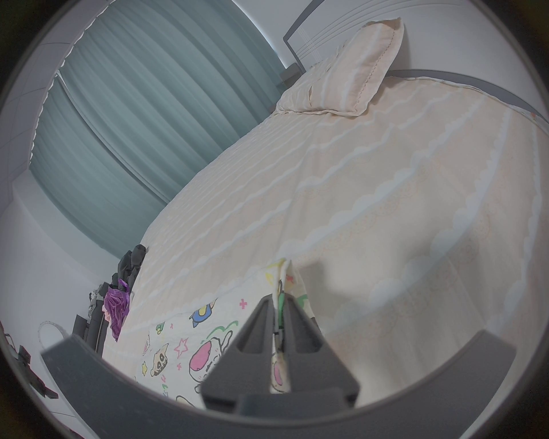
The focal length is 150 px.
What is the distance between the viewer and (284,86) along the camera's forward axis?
3.603 feet

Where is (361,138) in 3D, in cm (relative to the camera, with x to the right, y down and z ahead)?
(13.9, -12.9, 19.6)

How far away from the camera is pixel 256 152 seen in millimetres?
454

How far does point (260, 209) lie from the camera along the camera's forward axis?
0.228 meters

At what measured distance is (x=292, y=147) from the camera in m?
0.311

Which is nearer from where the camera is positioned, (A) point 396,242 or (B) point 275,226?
(A) point 396,242

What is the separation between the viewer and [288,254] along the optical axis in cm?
14.7

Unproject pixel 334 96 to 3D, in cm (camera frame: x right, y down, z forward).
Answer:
(15.3, -31.5, 29.2)

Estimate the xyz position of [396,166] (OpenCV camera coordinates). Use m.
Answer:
(0.137, -0.060, 0.131)

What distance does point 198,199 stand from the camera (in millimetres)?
512

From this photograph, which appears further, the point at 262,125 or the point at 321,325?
the point at 262,125

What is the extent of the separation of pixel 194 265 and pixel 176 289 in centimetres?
6.3

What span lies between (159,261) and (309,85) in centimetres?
76.0

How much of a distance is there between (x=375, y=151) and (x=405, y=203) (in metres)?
0.096

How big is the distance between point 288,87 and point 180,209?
1.376 m

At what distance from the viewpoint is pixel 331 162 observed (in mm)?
199

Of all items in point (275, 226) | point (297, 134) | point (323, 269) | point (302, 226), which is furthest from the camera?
point (297, 134)

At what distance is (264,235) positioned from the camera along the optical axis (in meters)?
0.185

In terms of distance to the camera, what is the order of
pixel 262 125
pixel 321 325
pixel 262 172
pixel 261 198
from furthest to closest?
1. pixel 262 125
2. pixel 262 172
3. pixel 261 198
4. pixel 321 325

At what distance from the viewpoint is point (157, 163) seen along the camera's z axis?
1.159m

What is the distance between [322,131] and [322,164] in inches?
5.34

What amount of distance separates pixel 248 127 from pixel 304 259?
142.6 cm

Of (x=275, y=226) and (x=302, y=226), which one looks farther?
(x=275, y=226)
